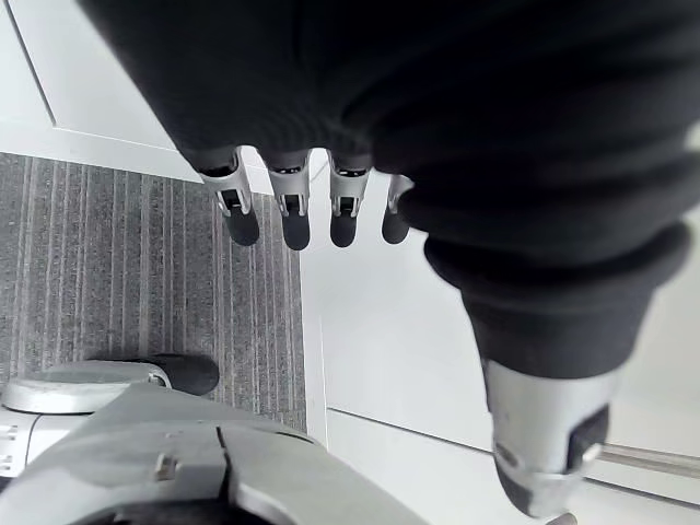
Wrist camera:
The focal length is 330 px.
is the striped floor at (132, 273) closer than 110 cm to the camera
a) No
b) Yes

b

